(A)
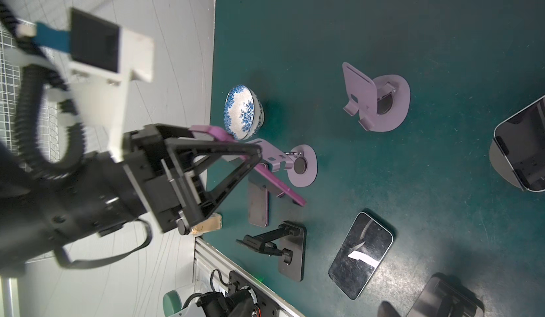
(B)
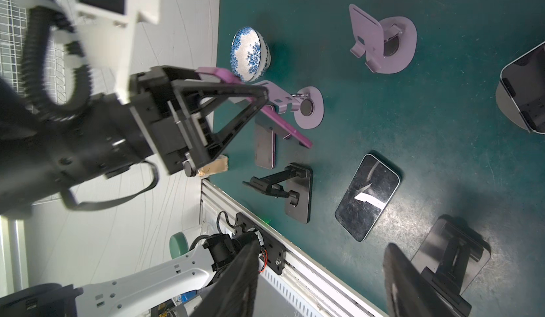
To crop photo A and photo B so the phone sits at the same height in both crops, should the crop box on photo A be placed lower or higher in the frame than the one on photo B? Lower
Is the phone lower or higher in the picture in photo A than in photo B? Lower
